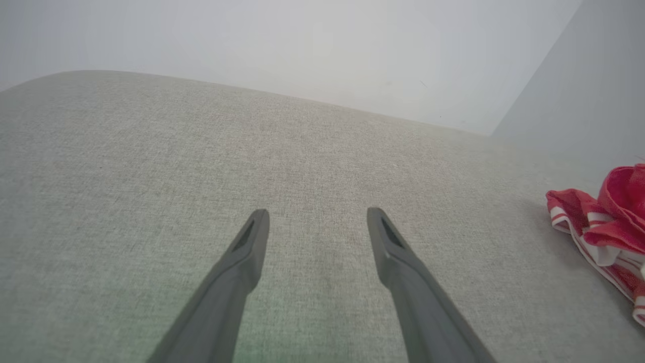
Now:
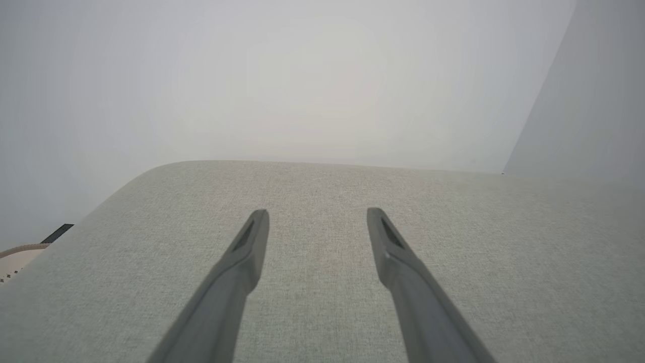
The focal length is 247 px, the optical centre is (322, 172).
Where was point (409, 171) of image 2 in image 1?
[395, 118]
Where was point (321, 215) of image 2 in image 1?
[271, 159]
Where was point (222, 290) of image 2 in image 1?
on the gripper
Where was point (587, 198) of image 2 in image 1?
[585, 176]
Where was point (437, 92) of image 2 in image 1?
[440, 29]
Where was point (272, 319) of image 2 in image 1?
[152, 325]
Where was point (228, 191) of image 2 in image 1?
[139, 111]
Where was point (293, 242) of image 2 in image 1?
[219, 195]
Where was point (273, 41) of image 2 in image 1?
out of view
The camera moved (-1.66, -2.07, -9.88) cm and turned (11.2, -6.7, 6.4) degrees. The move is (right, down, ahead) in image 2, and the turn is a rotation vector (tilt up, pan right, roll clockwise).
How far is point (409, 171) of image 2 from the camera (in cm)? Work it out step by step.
In image 1: (395, 118)
Lens distortion: small
With the camera's turn undone = (395, 118) rotated by (-11.2, 6.7, -6.4) degrees = (421, 156)
Disparity in y = 156 − 171 = -15 px
Pixels from centre = 156 − 172 = -16 px
Depth = (focal length × move down − pixels from centre × move ahead) ÷ disparity = (247 × (-2.07) − (-16) × (-9.88)) ÷ (-15) = (-511.29 − 158.08) ÷ (-15) = -669.37 ÷ (-15) = 44.6 cm
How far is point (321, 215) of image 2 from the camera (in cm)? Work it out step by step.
In image 1: (271, 159)
Lens distortion: small
With the camera's turn undone = (271, 159) rotated by (-11.2, 6.7, -6.4) degrees = (302, 211)
Disparity in x = 302 − 321 = -19 px
Pixels from centre = 302 − 322 = -20 px
Depth = (focal length × move right − pixels from centre × move ahead) ÷ disparity = (247 × (-1.66) − (-20) × (-9.88)) ÷ (-19) = (-410.02 − 197.6) ÷ (-19) = -607.62 ÷ (-19) = 32.0 cm
